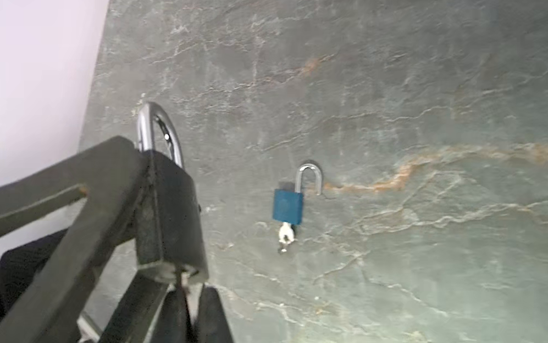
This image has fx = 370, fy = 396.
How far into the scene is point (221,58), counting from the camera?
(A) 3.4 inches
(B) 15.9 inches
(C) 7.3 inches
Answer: (B) 15.9 inches
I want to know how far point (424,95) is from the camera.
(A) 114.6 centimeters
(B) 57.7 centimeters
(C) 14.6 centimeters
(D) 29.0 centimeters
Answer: (D) 29.0 centimeters
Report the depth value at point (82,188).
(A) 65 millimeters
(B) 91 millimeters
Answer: (B) 91 millimeters
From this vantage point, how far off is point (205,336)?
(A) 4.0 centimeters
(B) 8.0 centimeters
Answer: (B) 8.0 centimeters
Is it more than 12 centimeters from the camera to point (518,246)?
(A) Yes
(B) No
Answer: (A) Yes
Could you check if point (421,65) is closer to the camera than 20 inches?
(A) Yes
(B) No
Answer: (A) Yes
